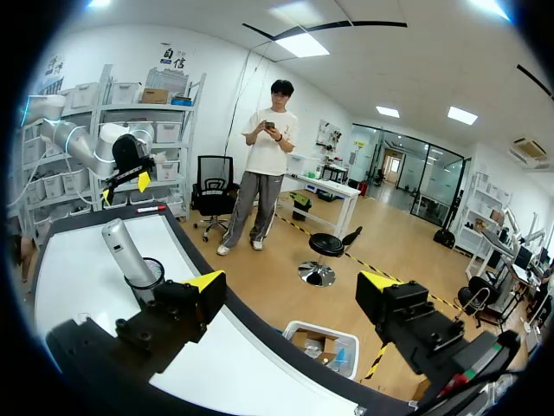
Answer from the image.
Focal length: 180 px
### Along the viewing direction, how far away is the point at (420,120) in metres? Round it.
3.5 m

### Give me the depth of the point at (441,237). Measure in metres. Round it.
3.0 m

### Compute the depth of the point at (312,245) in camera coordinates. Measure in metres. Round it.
1.5 m

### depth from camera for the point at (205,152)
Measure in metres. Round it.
2.3 m

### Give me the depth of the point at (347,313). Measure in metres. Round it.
1.3 m

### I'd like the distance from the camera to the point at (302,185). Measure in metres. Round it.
4.5 m

